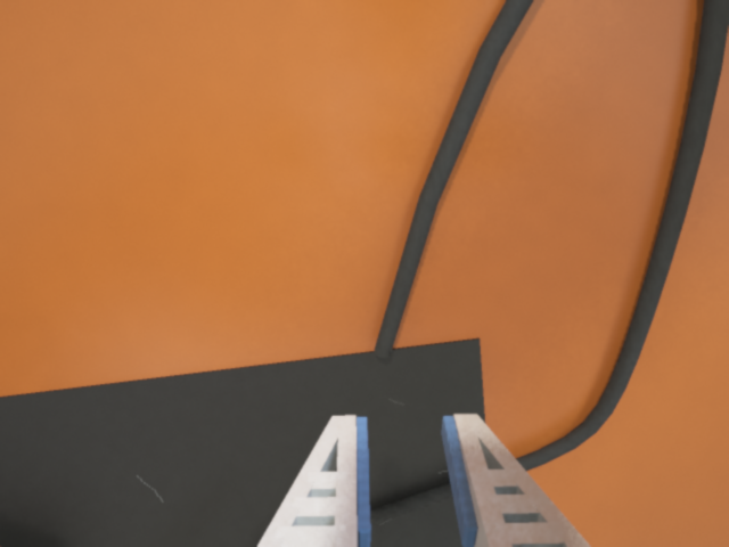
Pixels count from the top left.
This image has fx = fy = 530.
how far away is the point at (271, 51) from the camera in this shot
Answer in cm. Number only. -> 13.0
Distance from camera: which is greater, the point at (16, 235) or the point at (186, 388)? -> point at (186, 388)
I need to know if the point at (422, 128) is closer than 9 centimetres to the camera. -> No.
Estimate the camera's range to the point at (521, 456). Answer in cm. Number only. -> 19.7
